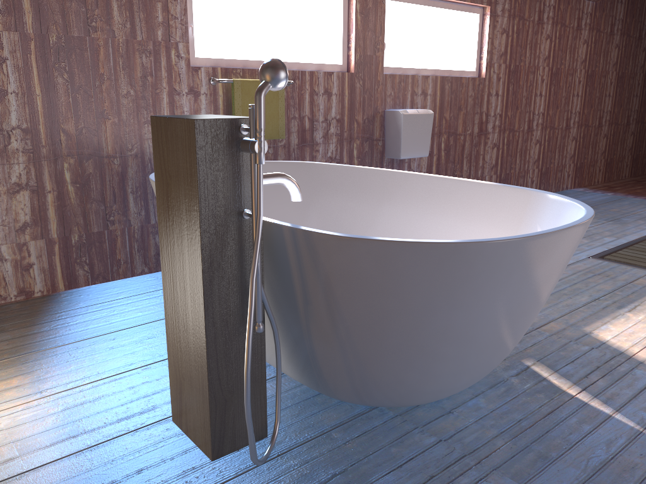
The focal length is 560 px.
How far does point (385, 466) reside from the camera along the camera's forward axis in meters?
1.58

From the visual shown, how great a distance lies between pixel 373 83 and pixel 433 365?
2.86 metres

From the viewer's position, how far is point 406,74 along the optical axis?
14.4 ft

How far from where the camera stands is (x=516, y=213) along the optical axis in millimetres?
2247

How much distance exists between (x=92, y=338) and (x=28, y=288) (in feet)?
2.40

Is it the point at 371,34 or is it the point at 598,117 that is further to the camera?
the point at 598,117

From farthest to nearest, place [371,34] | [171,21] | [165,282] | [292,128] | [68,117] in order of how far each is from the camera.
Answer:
[371,34], [292,128], [171,21], [68,117], [165,282]

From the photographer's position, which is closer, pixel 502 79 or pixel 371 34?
pixel 371 34

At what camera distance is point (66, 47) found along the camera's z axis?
2.75m

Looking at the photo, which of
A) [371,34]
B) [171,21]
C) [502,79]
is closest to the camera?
[171,21]

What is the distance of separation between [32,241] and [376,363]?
6.70ft

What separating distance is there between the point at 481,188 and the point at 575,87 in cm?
427

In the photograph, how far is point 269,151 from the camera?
3.62m

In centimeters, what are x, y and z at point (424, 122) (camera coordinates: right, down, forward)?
(77, -91, 425)

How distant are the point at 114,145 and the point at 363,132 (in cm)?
183

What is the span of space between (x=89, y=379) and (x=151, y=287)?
3.34 ft

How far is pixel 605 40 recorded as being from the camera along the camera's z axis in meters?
6.12

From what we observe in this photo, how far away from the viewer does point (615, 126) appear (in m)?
6.69

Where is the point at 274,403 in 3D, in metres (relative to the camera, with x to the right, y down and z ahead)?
(-0.16, 0.55, 1.89)

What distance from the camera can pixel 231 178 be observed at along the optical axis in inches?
57.0

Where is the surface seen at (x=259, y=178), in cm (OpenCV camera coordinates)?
(-16, -16, 140)

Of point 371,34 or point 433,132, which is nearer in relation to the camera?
point 371,34

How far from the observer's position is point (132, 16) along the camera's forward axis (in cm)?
292
